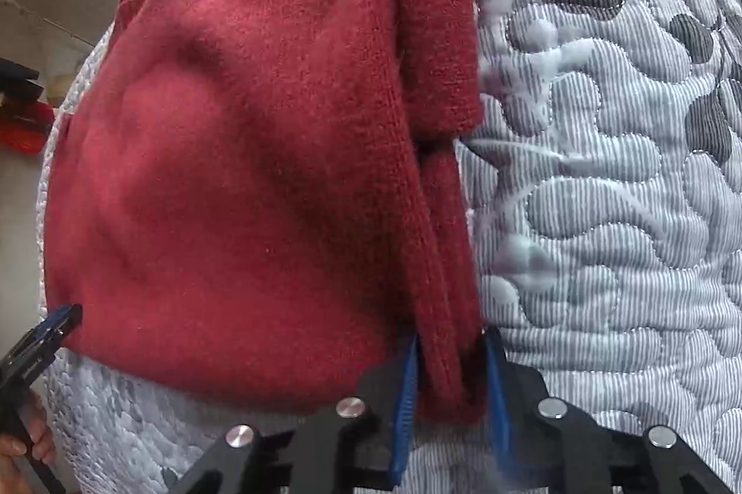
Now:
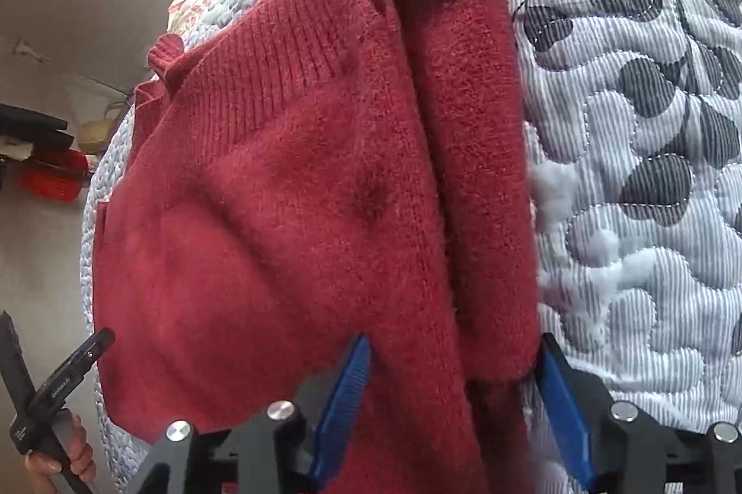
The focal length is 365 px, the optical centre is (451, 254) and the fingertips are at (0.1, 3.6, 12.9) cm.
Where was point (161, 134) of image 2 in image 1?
[141, 15]
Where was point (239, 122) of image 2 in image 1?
out of view
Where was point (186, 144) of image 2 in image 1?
[168, 7]
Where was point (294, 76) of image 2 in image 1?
out of view
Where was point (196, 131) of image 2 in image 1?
out of view
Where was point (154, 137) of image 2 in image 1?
[133, 22]
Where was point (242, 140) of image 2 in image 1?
out of view
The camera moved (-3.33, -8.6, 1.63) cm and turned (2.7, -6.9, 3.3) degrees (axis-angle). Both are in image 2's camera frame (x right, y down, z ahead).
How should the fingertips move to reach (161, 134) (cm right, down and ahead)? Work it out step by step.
Same point in image 1: (141, 15)
Lens distortion: too large to triangulate
Estimated depth ≈ 16.3 cm
Right of the camera ≈ -18.0 cm
Down from the camera ≈ -7.5 cm
Offset = (right, down, depth) - fingertips = (-18.0, -7.5, 16.3) - (0.1, 3.6, 12.9) = (-18.1, -11.1, 3.4) cm
Between the fingers? no
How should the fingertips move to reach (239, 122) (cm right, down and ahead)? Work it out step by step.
Same point in image 1: out of view, so can't triangulate
Estimated depth ≈ 14.3 cm
Right of the camera ≈ -10.0 cm
Down from the camera ≈ -6.2 cm
Offset = (right, down, depth) - fingertips = (-10.0, -6.2, 14.3) - (0.1, 3.6, 12.9) = (-10.1, -9.8, 1.4) cm
Between the fingers? no
